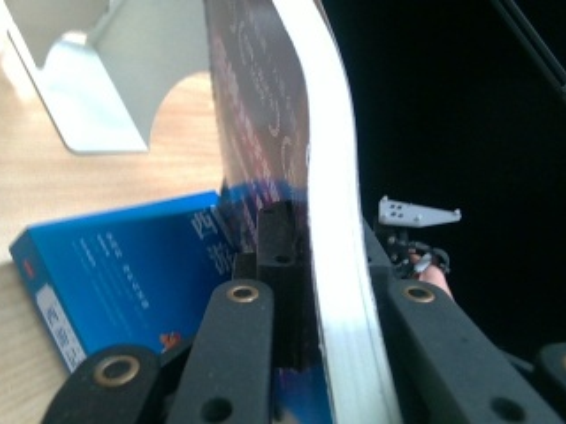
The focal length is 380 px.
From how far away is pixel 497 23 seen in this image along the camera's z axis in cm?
105.4

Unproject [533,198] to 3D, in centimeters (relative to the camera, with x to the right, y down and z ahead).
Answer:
(66.3, -3.5, 104.3)

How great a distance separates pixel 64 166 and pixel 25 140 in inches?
1.30

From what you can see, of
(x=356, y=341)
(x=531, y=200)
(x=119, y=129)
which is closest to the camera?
(x=356, y=341)

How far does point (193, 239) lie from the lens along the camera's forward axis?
0.999 feet

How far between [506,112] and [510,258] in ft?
1.316

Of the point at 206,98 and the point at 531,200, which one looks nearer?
the point at 206,98

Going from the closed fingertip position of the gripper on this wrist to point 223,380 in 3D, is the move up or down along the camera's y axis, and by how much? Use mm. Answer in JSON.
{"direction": "down", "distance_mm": 17}

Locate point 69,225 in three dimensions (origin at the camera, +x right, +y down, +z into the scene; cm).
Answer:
(-13.2, 0.8, 22.9)

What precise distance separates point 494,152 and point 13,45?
1.117 metres

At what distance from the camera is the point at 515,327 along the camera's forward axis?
1090mm

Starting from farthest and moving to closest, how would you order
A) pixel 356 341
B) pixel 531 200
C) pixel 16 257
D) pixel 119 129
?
pixel 531 200 → pixel 119 129 → pixel 16 257 → pixel 356 341

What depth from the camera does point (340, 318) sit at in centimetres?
6.5

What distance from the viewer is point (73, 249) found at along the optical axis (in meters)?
0.224

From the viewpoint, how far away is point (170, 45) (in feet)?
1.144

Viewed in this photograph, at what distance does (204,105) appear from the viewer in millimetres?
519

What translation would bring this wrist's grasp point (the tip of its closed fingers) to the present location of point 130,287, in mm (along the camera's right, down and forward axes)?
(-103, 42, 127)

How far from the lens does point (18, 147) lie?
27.6 centimetres

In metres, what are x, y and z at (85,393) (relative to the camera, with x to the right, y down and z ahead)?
(-0.027, 0.025, 0.051)

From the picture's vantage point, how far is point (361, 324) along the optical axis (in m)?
0.065

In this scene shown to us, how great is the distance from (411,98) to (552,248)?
1.845 ft

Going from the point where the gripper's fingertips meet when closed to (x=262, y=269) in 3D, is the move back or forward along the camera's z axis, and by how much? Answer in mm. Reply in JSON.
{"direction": "back", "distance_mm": 33}

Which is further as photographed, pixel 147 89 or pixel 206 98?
pixel 206 98

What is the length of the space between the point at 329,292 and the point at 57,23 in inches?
12.58

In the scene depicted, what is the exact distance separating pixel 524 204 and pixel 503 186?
0.069m

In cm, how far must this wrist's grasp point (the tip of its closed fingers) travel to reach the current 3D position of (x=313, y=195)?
3.8

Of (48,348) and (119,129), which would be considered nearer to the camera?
(48,348)
